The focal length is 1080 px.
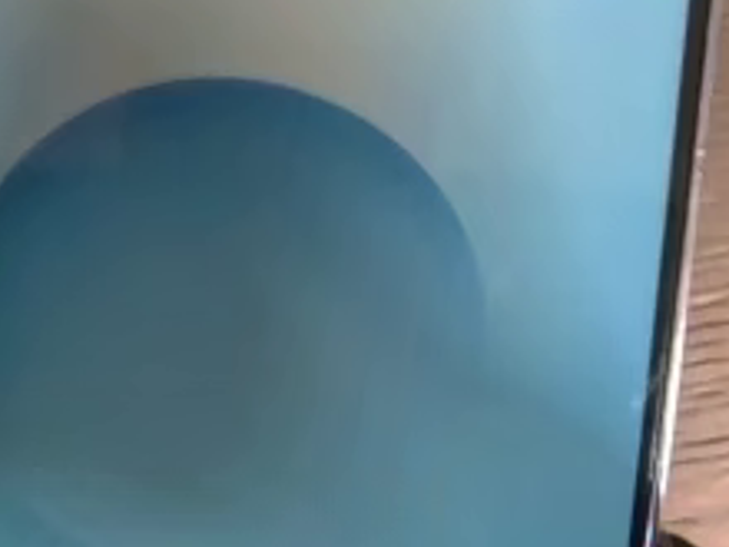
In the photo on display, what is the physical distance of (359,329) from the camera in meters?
0.087

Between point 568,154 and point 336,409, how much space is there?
0.027 m

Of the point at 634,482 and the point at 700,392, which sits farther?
the point at 700,392

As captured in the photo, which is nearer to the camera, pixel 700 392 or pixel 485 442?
pixel 485 442

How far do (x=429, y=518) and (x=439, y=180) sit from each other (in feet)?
0.095

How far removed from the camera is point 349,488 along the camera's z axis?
0.299 ft

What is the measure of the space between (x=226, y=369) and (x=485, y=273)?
2.2 cm

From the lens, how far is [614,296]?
0.088m

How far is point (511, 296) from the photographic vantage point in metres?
0.087

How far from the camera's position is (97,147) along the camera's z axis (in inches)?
3.18

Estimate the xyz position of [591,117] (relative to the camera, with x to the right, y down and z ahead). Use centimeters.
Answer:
(1.7, -1.2, 8.3)

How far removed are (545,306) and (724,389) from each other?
48mm

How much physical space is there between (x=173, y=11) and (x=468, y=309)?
0.108ft

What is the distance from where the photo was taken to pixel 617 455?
0.303 feet

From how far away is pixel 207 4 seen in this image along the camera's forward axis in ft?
0.257

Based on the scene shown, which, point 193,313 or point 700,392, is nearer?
point 193,313

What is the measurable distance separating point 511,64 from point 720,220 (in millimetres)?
47

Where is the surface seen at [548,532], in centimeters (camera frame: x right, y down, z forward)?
(1.5, 2.2, 9.4)

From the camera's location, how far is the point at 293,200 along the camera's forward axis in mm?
84

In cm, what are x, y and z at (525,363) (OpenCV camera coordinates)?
(1.3, 0.7, 8.9)

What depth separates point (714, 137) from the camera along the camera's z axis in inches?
4.53
